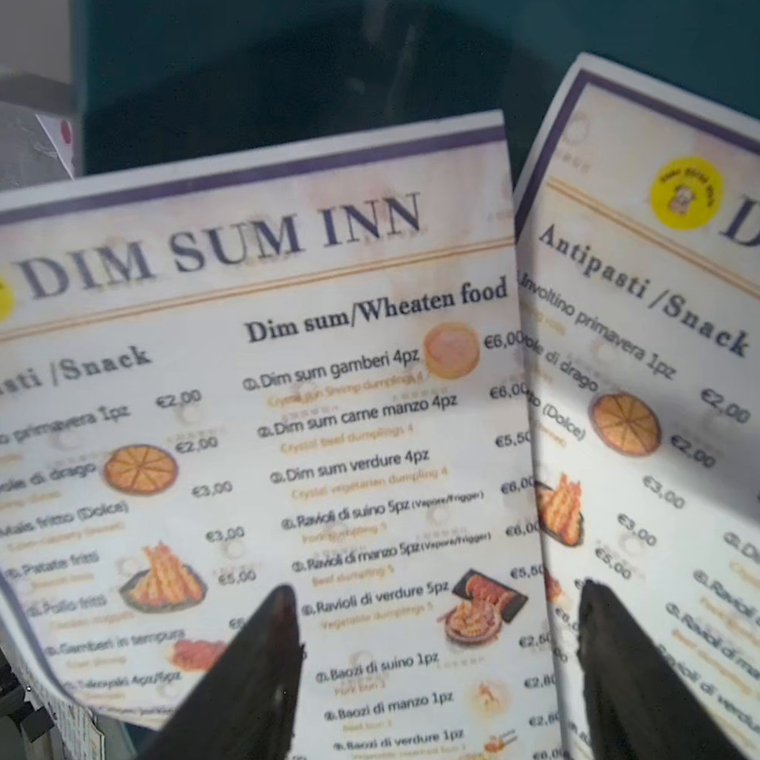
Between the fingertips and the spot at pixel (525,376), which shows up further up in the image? the spot at pixel (525,376)
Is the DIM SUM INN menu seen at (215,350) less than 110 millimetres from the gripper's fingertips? yes
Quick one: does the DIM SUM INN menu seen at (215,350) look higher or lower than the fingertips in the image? higher
